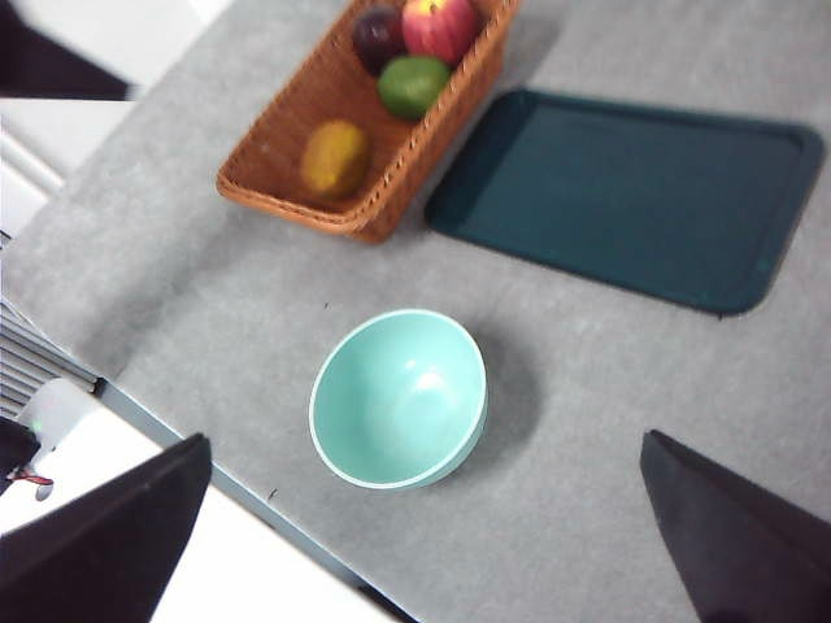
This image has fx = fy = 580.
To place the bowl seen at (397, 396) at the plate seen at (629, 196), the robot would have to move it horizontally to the right in the image.
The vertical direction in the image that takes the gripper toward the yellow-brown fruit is up.
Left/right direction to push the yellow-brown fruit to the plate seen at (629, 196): right.
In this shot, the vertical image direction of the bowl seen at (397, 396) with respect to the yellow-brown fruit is down.
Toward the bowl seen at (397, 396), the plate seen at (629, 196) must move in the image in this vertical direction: down.
